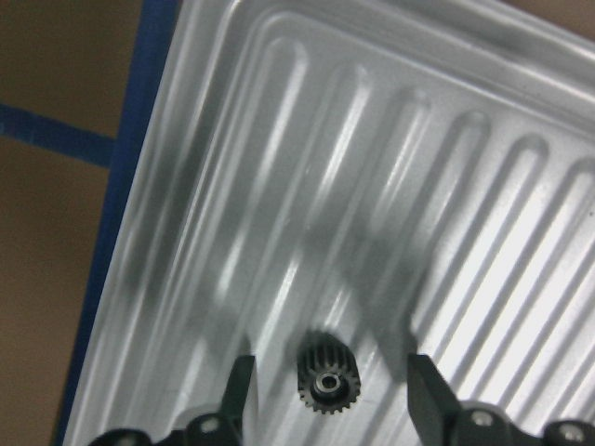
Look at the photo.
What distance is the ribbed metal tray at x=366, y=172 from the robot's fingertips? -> ~78 mm
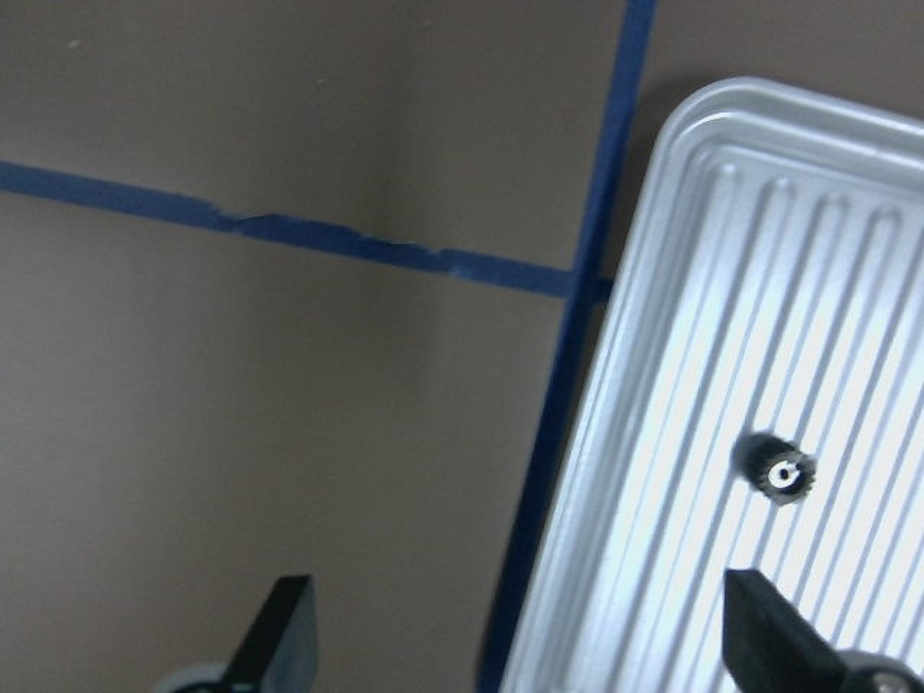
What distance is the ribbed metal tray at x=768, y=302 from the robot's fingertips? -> ~147 mm
